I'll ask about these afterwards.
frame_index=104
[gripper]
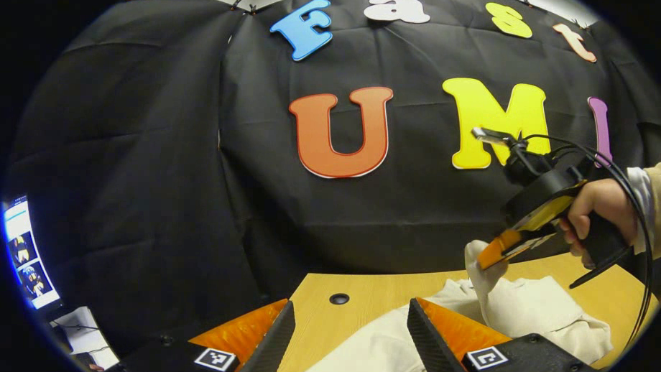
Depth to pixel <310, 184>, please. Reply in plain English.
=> The depth of pixel <310, 184> is 66.2 cm.
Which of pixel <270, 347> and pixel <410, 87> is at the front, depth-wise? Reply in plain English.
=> Comparing pixel <270, 347> with pixel <410, 87>, the nearer to the camera is pixel <270, 347>.
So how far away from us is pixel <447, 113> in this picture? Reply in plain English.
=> Pixel <447, 113> is at a depth of 51.0 cm.
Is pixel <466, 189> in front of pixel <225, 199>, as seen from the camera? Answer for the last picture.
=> yep
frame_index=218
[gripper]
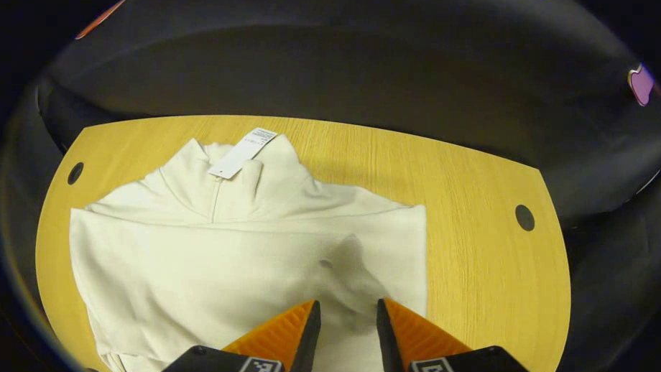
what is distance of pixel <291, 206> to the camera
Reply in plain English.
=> Pixel <291, 206> lies at roughly 25.0 cm from the camera.
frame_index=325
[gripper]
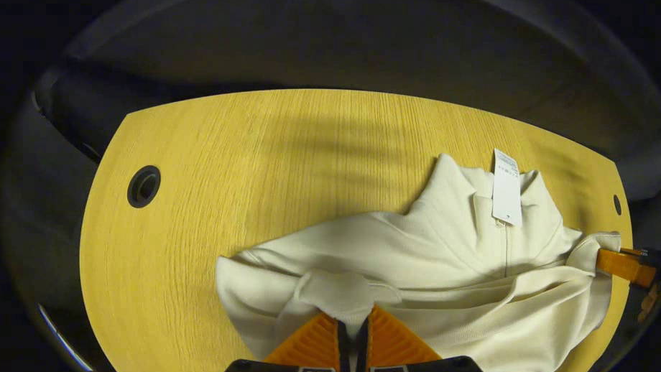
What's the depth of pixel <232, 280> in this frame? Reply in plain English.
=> Pixel <232, 280> has a depth from the camera of 16.8 cm.
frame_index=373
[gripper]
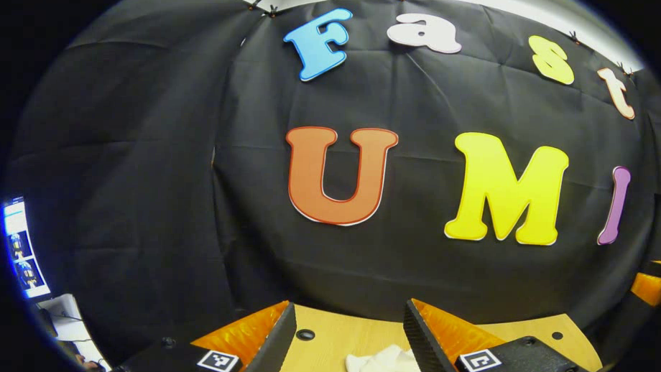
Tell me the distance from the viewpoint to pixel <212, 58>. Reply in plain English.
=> Looking through the camera, pixel <212, 58> is about 68.0 cm away.
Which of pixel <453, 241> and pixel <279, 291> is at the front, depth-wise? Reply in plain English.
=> Comparing pixel <453, 241> and pixel <279, 291>, the smaller distance from the camera belongs to pixel <453, 241>.
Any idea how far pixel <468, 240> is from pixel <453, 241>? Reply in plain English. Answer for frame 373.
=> The segment joining pixel <468, 240> and pixel <453, 241> has a length of 4.1 cm.
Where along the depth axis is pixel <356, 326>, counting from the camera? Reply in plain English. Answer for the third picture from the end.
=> Pixel <356, 326> lies at roughly 16.4 cm from the camera.
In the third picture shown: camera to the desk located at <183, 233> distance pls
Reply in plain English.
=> In camera coordinates, the desk located at <183, 233> has a depth of 21.3 cm.
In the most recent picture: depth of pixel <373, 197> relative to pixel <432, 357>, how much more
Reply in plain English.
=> Relative to the camera, pixel <373, 197> is deeper than pixel <432, 357> by 51.8 cm.
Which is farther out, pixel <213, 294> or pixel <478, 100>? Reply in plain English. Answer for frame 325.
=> Looking at pixel <213, 294> and pixel <478, 100>, the one further back is pixel <478, 100>.
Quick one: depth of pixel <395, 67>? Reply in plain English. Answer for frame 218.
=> In camera coordinates, pixel <395, 67> has a depth of 22.7 cm.
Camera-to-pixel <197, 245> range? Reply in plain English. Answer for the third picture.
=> Pixel <197, 245> has a depth from the camera of 20.9 cm.
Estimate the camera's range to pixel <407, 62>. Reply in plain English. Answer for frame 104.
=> Pixel <407, 62> sits 54.4 cm from the camera.
